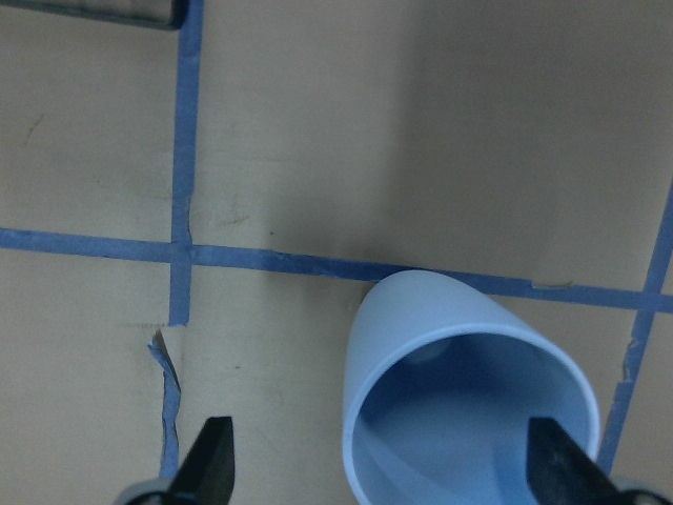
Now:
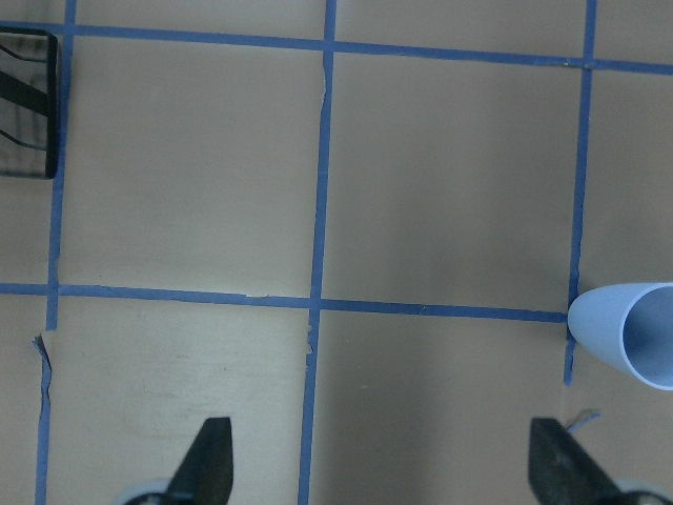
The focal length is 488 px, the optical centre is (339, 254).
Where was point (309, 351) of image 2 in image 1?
[623, 378]
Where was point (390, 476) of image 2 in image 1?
out of view
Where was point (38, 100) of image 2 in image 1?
out of view
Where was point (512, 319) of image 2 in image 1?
out of view
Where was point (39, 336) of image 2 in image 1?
[158, 335]
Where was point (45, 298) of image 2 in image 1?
[168, 268]
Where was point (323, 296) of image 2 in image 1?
[665, 288]
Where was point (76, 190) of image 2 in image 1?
[227, 59]
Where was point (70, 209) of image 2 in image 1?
[216, 99]
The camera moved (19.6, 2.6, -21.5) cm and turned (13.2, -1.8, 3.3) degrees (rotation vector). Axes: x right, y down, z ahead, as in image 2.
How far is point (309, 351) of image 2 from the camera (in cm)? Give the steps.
In image 1: (623, 378)
Lens distortion: small
Without the rotation = (623, 378) rotated by (-13.2, 1.8, -3.3) degrees = (681, 492)
Parallax in x = 681 - 309 = 372 px
Pixels from centre = 681 - 339 = 342 px
Depth = (focal length × move right - pixels from centre × move ahead) / parallax = (488 × 19.6 - 342 × (-21.5)) / 372 = (9564.8 - (-7353)) / 372 = 16917.8 / 372 = 45.5 cm
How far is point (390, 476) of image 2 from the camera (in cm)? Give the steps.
In image 1: out of view, so can't triangulate
Estimated depth ≈ 45.6 cm
